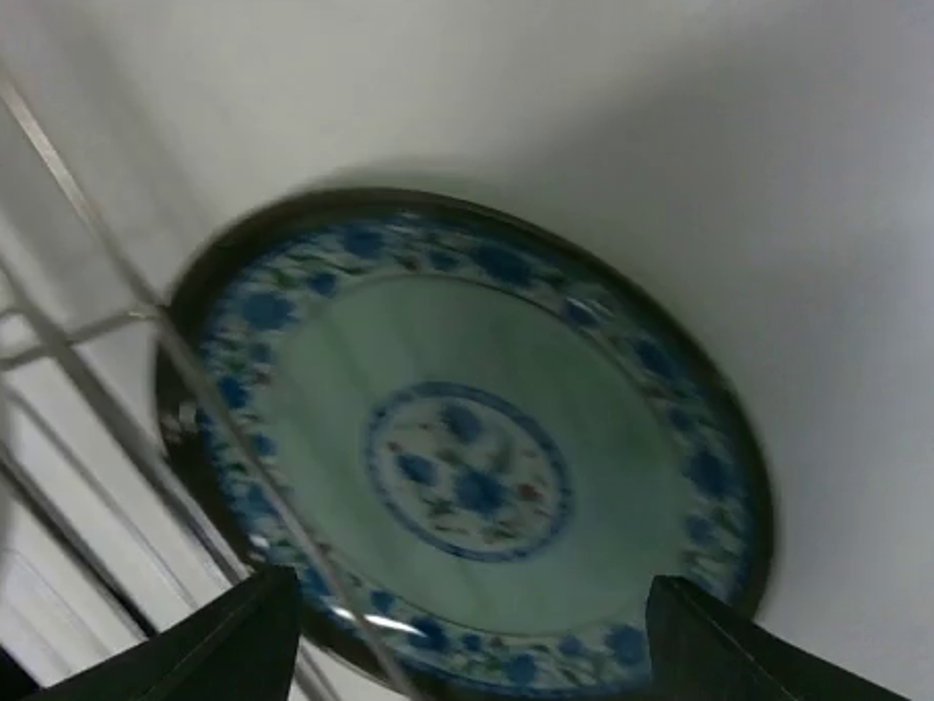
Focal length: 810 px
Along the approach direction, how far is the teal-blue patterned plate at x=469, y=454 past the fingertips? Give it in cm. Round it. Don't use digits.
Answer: Five centimetres.
